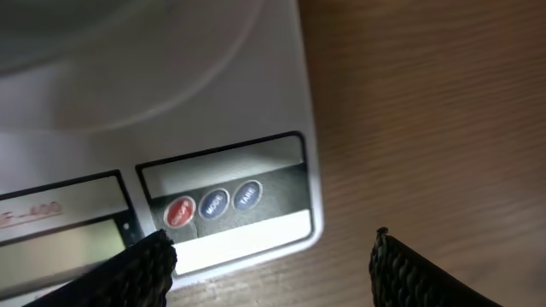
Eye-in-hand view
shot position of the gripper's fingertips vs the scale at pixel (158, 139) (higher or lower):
Lower.
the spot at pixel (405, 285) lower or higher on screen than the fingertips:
Lower.
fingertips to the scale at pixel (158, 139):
5.8 centimetres.
